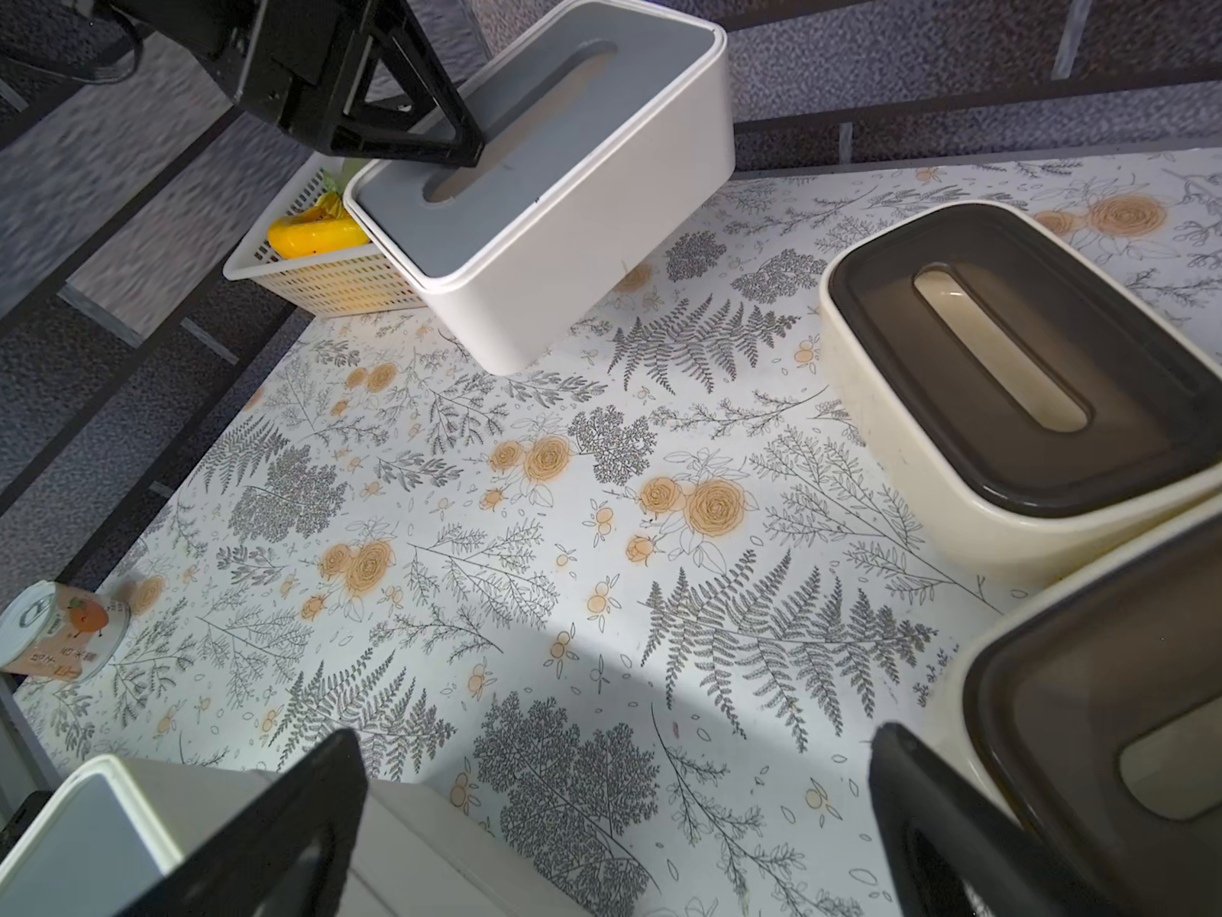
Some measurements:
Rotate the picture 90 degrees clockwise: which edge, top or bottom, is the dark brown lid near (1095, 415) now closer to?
Bottom

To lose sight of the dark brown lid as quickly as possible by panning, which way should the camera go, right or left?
Left

